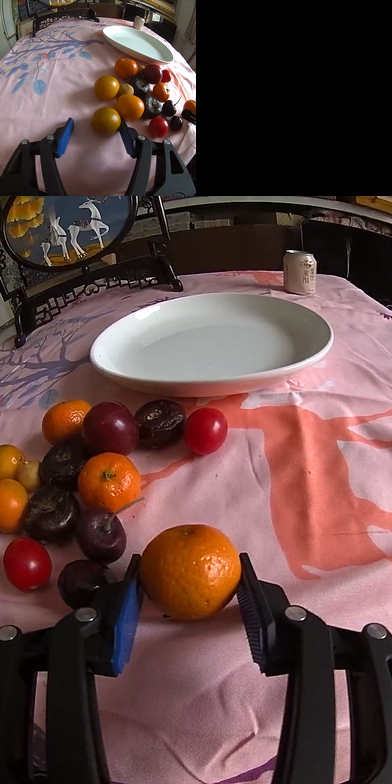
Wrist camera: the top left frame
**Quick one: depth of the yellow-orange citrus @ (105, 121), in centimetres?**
It's about 9.8 cm away.

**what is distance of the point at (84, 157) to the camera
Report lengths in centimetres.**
About 9.7 cm from the camera.

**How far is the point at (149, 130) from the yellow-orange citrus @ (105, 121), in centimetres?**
~7.3 cm

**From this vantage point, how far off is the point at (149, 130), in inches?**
4.5 in or so.

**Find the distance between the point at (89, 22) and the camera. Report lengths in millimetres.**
Somewhere near 391 mm.

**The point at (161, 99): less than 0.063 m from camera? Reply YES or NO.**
NO

